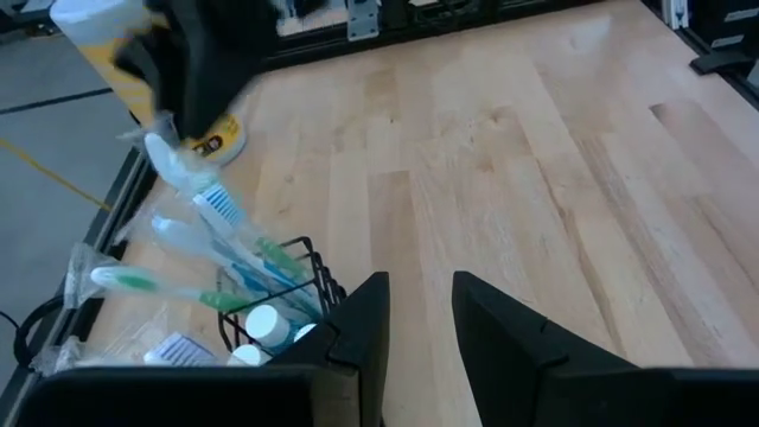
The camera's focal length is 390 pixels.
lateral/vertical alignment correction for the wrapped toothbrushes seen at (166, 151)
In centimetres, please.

left: 13.2 cm, up: 1.7 cm

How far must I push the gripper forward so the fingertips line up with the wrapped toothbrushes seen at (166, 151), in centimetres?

11.7 cm

